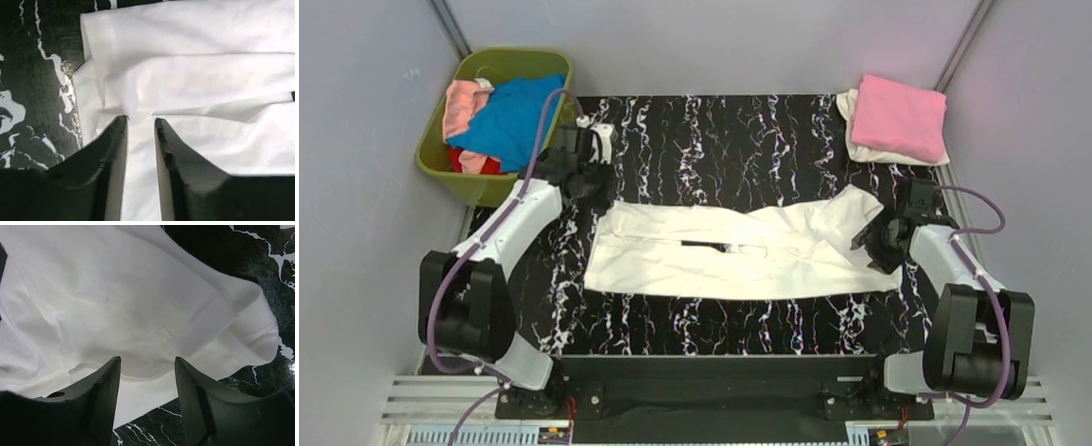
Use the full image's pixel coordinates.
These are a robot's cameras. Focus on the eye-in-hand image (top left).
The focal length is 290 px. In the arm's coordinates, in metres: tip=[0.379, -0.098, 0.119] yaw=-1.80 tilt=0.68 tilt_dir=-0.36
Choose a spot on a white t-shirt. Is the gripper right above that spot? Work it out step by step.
White t-shirt: at (240, 76)
Going straight down, the gripper lands at: (129, 87)
Gap right in the image ≈ 0.098 m
Gap up in the image ≈ 0.008 m
Image right, in the arm's axes = (cos(yaw), sin(yaw)) = (cos(-1.80), sin(-1.80)) = (-0.227, -0.974)
Image up, in the arm's axes = (-sin(yaw), cos(yaw)) = (0.974, -0.227)
Move = gap right × image right + gap up × image up = 0.098 × (-0.227, -0.974) + 0.008 × (0.974, -0.227) = (-0.014, -0.097) m
New position = tip + move = (0.379, -0.098) + (-0.014, -0.097) = (0.365, -0.195) m
Distance to move = √((-0.014)² + (-0.097)²) = 0.098 m
Lined up (within 0.02 m)? 0.098 ≥ 0.02, so no
